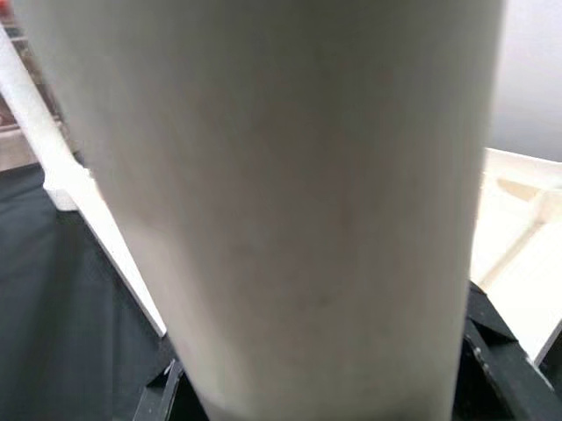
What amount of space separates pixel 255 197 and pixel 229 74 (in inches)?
0.61

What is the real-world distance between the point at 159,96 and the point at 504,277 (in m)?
0.261

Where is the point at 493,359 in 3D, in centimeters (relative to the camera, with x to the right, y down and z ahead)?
(3.7, 2.7, 6.3)

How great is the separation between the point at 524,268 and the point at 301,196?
0.260m

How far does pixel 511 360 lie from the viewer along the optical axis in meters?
0.063

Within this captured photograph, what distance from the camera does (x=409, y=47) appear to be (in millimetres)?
43

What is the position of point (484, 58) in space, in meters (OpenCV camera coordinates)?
(0.026, -0.020, 0.047)

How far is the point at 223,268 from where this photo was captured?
5.2cm

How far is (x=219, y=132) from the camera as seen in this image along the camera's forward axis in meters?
0.045

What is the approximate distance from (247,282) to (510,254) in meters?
0.266

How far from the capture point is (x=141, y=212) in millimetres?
52

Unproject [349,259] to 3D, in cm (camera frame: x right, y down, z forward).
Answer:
(0.9, 0.8, 5.2)

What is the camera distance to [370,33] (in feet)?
0.139

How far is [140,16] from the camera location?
4.1 cm

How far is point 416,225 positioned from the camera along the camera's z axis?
52 mm

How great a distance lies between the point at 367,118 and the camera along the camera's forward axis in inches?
1.77

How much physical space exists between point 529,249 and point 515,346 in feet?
0.783

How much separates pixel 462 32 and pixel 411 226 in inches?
1.02
